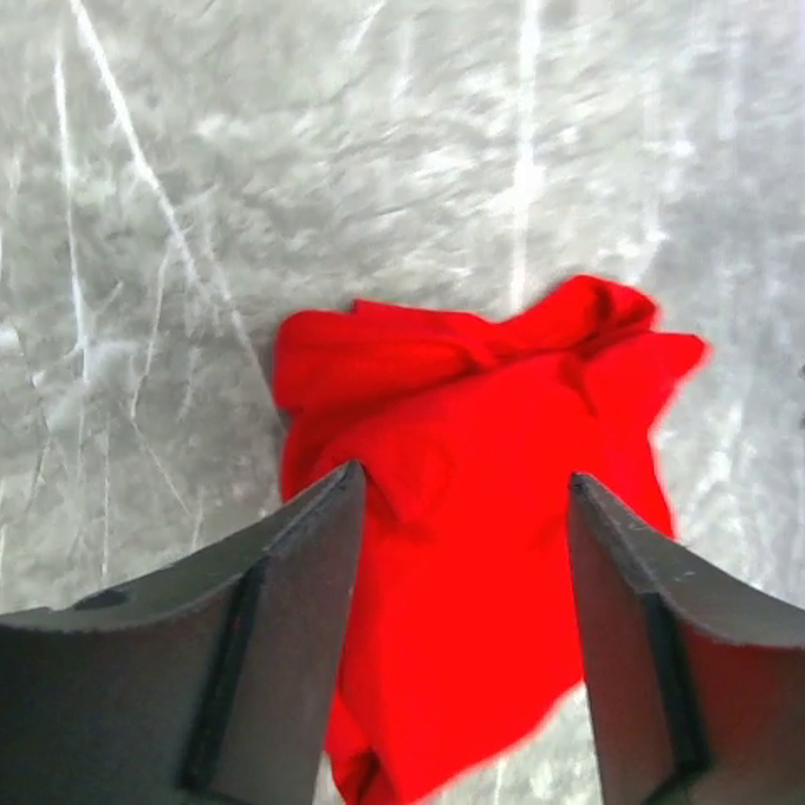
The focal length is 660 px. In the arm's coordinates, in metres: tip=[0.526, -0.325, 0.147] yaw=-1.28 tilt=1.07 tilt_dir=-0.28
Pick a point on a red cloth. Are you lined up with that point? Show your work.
Red cloth: pixel (468, 415)
Where the gripper would land if it went straight down: (231, 439)
Error right in the image: about 0.074 m
Error up in the image: about 0.008 m
Image right, in the arm's axes = (cos(yaw), sin(yaw)) = (cos(-1.28), sin(-1.28)) = (0.287, -0.958)
Image up, in the arm's axes = (-sin(yaw), cos(yaw)) = (0.958, 0.287)
Move = error right * image right + error up * image up = 0.074 * (0.287, -0.958) + 0.008 * (0.958, 0.287) = (0.029, -0.069) m
New position = tip + move = (0.526, -0.325) + (0.029, -0.069) = (0.555, -0.394) m
Length of the move = sqrt(0.029^2 + (-0.069)^2) = 0.075 m
Lined up (within 0.02 m)? 0.075 >= 0.02, so no
